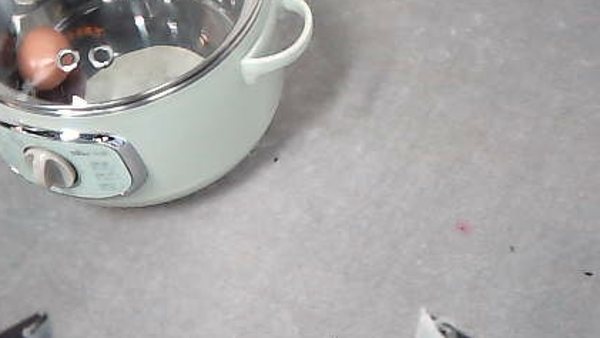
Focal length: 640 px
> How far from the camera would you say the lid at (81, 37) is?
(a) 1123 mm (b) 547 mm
b
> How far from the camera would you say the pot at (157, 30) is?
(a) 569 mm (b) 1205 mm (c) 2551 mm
a
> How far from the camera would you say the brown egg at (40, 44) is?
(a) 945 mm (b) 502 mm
b
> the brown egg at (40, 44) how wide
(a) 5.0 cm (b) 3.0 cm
b
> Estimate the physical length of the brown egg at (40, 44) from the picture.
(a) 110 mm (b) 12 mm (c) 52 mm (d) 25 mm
c
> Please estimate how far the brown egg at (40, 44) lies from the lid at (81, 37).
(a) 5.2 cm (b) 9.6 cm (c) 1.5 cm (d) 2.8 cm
a
